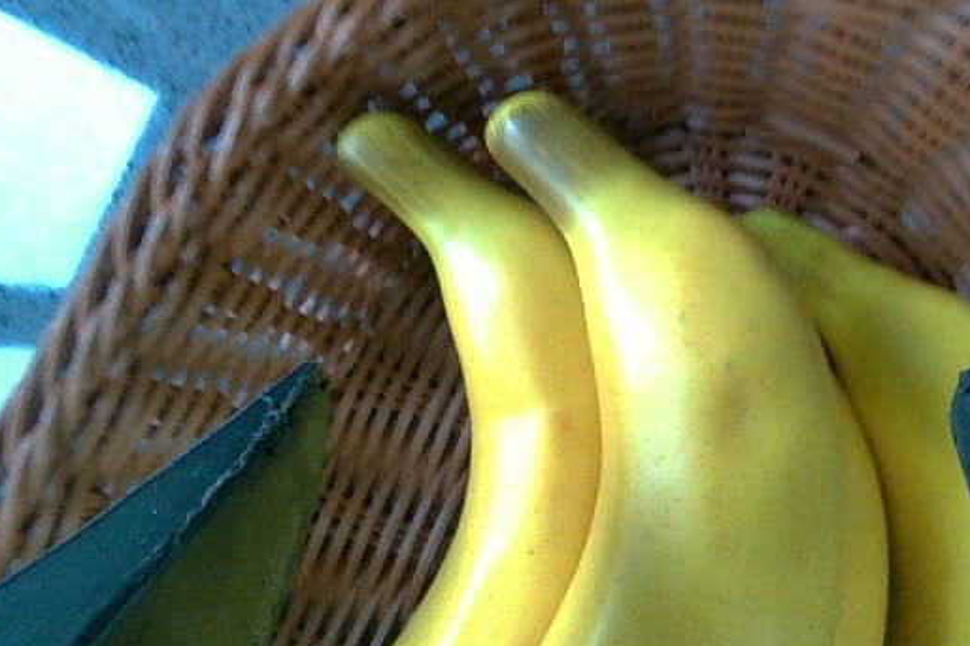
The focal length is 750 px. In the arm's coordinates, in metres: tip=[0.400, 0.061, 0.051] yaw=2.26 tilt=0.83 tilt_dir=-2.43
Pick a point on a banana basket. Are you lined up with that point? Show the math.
Banana basket: at (819, 50)
Going straight down, the gripper lands at: (632, 397)
Error right in the picture ≈ 0.042 m
Error up in the picture ≈ 0.077 m
Picture right, in the arm's axes = (cos(yaw), sin(yaw)) = (cos(2.26), sin(2.26)) = (-0.636, 0.772)
Picture up, in the arm's axes = (-sin(yaw), cos(yaw)) = (-0.772, -0.636)
Move = error right * picture right + error up * picture up = 0.042 * (-0.636, 0.772) + 0.077 * (-0.772, -0.636) = (-0.086, -0.017) m
New position = tip + move = (0.400, 0.061) + (-0.086, -0.017) = (0.314, 0.044) m
Length of the move = sqrt((-0.086)^2 + (-0.017)^2) = 0.088 m
Lined up (within 0.02 m)? 0.088 >= 0.02, so no
